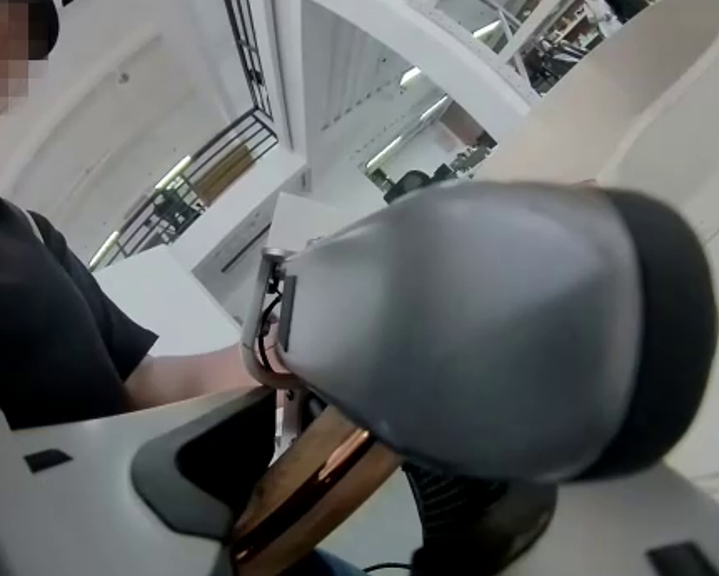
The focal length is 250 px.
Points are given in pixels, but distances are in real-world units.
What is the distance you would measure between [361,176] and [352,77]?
6.754 ft

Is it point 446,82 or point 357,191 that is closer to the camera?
point 446,82

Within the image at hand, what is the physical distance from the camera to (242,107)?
405.8cm

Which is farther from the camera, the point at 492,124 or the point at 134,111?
the point at 134,111

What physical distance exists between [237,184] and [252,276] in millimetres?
1509

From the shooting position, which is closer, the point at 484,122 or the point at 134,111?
the point at 484,122

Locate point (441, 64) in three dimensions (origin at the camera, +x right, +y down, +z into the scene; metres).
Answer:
(0.406, -1.040, 0.909)

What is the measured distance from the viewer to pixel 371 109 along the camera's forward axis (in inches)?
140.42

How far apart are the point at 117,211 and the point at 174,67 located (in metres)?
3.615

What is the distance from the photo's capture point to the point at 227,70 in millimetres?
3141

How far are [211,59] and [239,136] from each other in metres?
1.565

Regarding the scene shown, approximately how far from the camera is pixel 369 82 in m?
2.906

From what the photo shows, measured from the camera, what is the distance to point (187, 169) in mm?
2955

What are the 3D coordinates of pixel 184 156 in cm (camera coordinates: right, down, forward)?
(-432.2, -321.9, 491.0)

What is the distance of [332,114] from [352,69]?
700 millimetres

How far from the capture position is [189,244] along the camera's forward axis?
283.1 centimetres

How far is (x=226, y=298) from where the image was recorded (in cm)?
374.5

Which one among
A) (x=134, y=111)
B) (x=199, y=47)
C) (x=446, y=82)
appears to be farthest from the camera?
(x=134, y=111)

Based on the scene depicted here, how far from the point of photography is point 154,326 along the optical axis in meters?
1.405

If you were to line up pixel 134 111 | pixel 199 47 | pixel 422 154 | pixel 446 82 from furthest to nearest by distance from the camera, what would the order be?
pixel 422 154, pixel 134 111, pixel 199 47, pixel 446 82

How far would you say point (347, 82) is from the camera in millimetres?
2540

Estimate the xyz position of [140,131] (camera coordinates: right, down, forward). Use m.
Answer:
(-4.408, -3.116, 3.474)

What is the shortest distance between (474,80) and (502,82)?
0.131 m
